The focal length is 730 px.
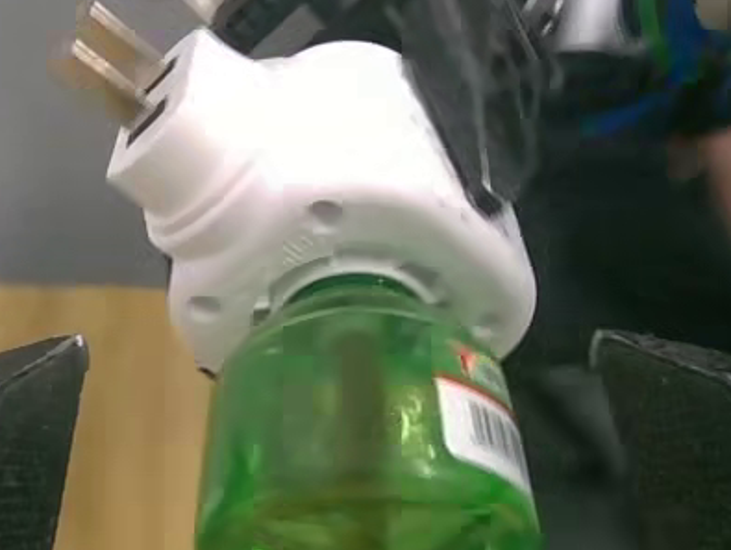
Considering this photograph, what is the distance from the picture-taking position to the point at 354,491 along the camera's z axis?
8.2cm

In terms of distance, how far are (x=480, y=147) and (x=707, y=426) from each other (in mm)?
54

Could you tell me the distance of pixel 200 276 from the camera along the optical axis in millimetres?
108

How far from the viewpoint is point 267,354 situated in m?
0.093

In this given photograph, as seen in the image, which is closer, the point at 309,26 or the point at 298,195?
the point at 298,195

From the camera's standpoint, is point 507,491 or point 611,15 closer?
point 507,491

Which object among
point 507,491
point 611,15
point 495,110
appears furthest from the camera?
point 611,15

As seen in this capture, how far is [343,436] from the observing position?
8.4 centimetres

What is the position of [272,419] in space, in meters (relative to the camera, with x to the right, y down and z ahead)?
(-0.011, 0.017, 0.087)

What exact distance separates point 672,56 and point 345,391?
1.119ft

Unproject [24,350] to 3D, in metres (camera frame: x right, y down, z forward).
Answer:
(-0.044, 0.010, 0.089)

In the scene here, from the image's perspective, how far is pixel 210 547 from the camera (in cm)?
9.0

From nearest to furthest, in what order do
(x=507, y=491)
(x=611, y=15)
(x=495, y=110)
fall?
(x=507, y=491) < (x=495, y=110) < (x=611, y=15)

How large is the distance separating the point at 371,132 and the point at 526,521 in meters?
0.058

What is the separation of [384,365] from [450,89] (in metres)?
0.054

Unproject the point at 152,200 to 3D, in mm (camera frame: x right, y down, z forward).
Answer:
(-31, -11, 104)

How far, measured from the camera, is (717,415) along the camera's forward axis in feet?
0.266

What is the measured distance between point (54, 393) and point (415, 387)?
0.044 metres

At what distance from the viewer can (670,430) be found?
0.295 feet

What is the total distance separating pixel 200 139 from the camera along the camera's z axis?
100 millimetres

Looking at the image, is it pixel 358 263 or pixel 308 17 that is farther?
pixel 308 17

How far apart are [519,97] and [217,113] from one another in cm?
5.6

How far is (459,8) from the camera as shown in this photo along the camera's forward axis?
5.33 inches
